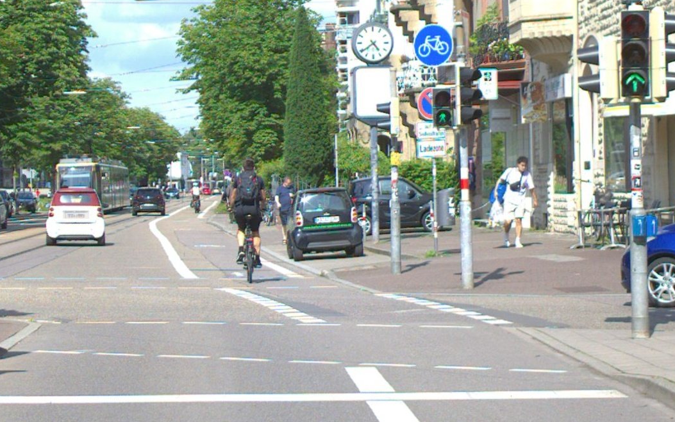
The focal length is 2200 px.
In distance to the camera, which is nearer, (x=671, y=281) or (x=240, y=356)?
(x=240, y=356)

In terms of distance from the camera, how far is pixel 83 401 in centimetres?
1515

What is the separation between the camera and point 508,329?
73.3 ft

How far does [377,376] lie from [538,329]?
5.58 m

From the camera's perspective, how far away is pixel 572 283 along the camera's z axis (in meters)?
30.9

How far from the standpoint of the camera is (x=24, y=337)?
21.3 meters

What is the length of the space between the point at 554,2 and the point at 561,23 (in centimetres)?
50

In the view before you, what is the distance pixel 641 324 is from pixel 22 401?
9.55 metres

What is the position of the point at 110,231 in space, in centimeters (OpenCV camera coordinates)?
(-599, 53, 5773)

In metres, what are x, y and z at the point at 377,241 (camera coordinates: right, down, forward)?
(0.87, 0.65, 47.19)

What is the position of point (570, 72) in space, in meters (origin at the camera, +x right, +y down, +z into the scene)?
(5.39, -3.16, 50.97)

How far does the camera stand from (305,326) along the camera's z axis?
23.0 metres

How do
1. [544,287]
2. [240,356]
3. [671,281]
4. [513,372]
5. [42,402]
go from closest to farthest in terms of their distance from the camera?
[42,402] → [513,372] → [240,356] → [671,281] → [544,287]

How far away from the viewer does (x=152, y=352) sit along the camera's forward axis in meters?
19.6

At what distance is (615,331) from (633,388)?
5764 mm

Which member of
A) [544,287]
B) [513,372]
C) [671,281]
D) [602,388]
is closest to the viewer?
[602,388]

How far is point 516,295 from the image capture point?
1126 inches

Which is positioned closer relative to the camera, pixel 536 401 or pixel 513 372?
pixel 536 401

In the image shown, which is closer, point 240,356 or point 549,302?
point 240,356

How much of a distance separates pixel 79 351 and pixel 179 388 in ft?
12.2

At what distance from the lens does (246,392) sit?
15.7 m

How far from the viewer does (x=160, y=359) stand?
61.3 feet

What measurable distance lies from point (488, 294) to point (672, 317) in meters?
5.08
